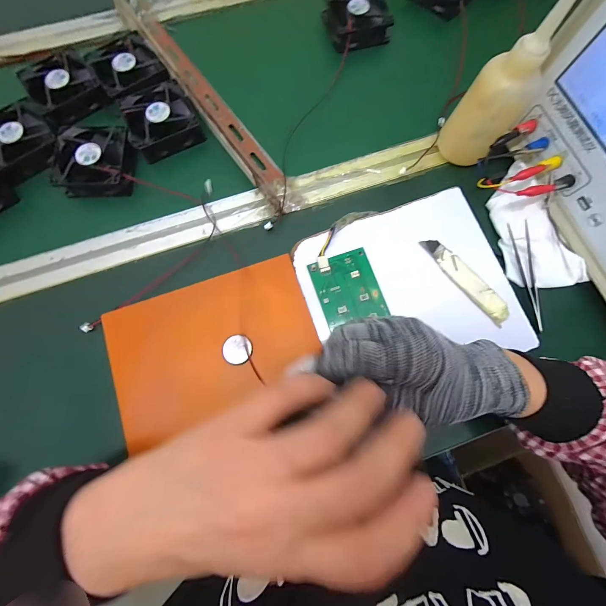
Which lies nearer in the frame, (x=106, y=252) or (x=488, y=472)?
(x=106, y=252)

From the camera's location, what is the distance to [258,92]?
48.0cm

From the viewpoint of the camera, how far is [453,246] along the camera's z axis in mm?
303

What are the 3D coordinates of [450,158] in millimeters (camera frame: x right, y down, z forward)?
(182, -179, 343)

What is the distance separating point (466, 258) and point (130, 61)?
47.5cm

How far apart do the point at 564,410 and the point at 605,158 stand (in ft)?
0.780

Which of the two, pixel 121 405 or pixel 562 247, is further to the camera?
pixel 562 247

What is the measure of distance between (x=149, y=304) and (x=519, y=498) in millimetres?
1007

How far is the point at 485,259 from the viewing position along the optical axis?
303 millimetres

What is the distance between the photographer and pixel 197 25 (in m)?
0.404

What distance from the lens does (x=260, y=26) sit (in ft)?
1.425

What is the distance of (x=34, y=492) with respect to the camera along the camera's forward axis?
162mm

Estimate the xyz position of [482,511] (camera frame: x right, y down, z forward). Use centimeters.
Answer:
(50.7, 58.9, 78.2)

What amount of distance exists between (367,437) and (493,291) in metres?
0.242

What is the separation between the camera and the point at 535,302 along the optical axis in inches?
11.70

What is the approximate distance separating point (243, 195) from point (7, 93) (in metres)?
0.441

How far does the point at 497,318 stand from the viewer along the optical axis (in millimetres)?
283

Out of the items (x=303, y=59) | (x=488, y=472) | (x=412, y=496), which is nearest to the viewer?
(x=412, y=496)

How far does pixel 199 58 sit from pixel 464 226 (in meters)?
0.456

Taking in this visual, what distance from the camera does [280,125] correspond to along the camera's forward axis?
51.7cm

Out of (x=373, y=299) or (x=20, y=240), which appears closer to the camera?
(x=373, y=299)

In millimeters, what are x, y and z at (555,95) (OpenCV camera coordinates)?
(255, -210, 280)

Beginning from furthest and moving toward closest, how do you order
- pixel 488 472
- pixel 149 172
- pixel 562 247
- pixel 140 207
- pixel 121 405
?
1. pixel 488 472
2. pixel 140 207
3. pixel 149 172
4. pixel 562 247
5. pixel 121 405
